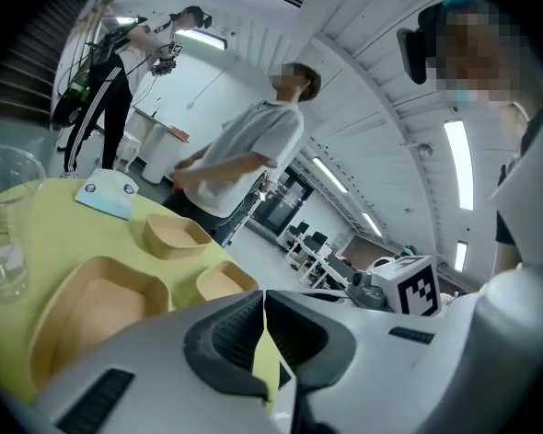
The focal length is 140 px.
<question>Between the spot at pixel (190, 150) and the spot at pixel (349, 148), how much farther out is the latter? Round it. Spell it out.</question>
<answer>fifty-eight centimetres</answer>
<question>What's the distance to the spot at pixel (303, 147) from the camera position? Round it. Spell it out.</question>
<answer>three hundred thirty-seven centimetres</answer>
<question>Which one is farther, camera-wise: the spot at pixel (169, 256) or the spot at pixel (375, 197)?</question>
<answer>the spot at pixel (375, 197)</answer>
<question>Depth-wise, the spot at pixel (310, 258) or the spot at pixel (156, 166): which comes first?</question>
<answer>the spot at pixel (156, 166)</answer>
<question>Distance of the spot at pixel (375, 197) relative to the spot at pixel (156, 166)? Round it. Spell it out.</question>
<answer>four hundred forty centimetres</answer>
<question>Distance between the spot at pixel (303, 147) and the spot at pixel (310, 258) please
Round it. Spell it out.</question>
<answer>three hundred twenty-two centimetres</answer>
